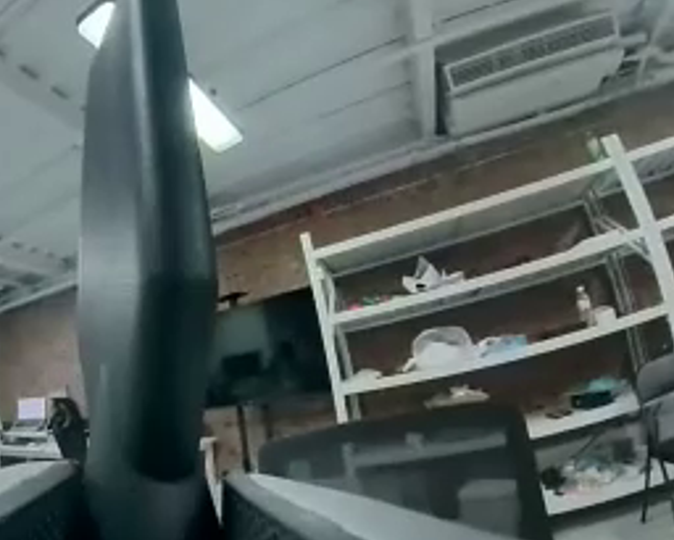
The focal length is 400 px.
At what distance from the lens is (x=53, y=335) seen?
381.7 centimetres

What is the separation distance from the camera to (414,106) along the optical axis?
343.1cm

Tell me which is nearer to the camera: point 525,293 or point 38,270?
point 525,293

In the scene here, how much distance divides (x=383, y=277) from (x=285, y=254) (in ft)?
2.81

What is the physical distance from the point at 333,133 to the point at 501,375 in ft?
7.41

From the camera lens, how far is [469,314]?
313.5cm

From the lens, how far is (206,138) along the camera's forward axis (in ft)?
7.53

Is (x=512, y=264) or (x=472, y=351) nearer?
(x=472, y=351)

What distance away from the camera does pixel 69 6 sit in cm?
147.8

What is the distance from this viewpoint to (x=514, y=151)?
11.132 ft

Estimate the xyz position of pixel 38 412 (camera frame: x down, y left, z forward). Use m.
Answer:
(1.567, 2.976, 3.199)

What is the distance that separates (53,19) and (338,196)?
2614mm

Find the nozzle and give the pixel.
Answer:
(148, 383)

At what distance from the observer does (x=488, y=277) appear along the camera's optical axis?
2.56 metres

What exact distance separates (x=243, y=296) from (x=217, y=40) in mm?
1899

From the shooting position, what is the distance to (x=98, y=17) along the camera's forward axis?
127.1 centimetres

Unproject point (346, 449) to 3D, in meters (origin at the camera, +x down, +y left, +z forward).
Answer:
(0.334, -0.033, 0.754)

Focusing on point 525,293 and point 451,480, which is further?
point 525,293
